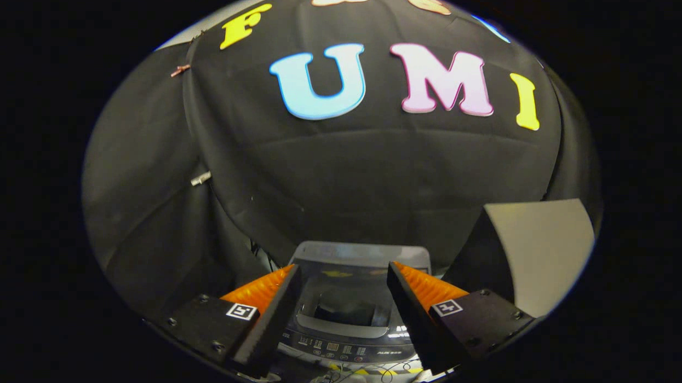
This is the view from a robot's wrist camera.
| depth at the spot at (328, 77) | 46.3 cm |
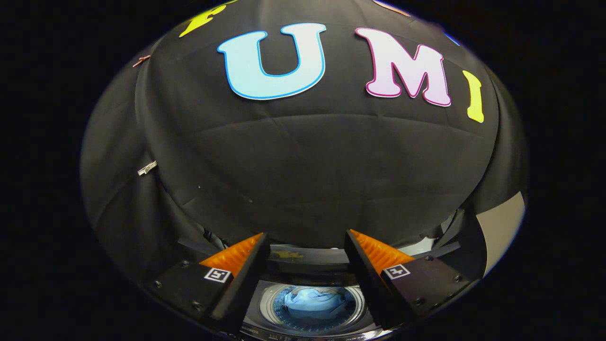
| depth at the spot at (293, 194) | 56.2 cm |
